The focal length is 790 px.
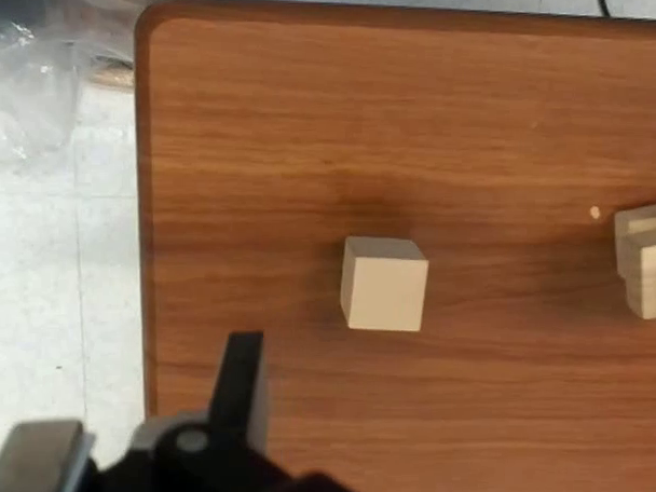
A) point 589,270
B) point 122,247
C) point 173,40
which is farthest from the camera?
point 122,247

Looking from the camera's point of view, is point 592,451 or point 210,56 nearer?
point 210,56

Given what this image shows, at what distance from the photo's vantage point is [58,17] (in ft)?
2.868

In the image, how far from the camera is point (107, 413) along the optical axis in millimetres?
1209

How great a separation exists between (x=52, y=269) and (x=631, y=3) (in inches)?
35.24

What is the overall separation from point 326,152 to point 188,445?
0.221 m

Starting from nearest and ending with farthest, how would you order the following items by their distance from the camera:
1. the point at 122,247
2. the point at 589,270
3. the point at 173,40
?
the point at 173,40 → the point at 589,270 → the point at 122,247

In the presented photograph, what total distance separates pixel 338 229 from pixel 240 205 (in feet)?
0.138

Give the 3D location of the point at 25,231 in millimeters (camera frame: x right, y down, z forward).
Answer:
(-422, -20, 1120)

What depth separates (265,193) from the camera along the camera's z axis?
12.92 inches

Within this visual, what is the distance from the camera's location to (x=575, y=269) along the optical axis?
347 mm

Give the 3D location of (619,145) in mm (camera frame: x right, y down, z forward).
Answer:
(123, -43, 333)

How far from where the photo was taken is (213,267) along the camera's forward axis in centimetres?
33.6

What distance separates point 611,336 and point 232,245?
177mm

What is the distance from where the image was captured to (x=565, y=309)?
0.353 meters

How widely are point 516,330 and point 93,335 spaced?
0.928m

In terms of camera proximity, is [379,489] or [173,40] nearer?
[173,40]

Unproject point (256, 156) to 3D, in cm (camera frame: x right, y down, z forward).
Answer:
(-2.9, -3.6, 32.4)

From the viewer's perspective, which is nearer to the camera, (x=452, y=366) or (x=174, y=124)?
(x=174, y=124)

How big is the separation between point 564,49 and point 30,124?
2.444 feet

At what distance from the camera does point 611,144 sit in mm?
332

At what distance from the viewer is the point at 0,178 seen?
109.3cm

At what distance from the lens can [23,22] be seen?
846 millimetres
